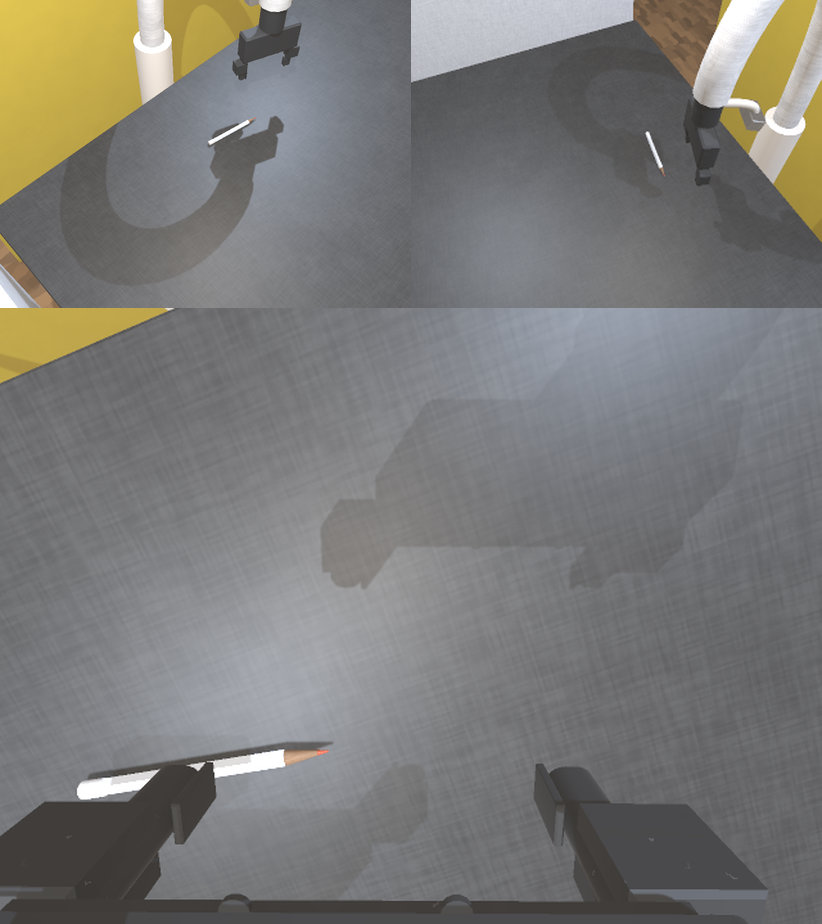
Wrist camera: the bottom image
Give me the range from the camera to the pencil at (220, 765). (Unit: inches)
Approximately 8.8 inches.
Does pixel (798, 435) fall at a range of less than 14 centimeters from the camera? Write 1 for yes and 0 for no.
0
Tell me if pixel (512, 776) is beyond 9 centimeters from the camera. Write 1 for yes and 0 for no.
1
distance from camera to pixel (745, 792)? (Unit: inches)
9.2 inches, roughly.
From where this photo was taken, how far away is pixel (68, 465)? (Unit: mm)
Maybe 199 millimeters.
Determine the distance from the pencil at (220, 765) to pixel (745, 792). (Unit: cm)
That's roughly 25.8 centimeters.
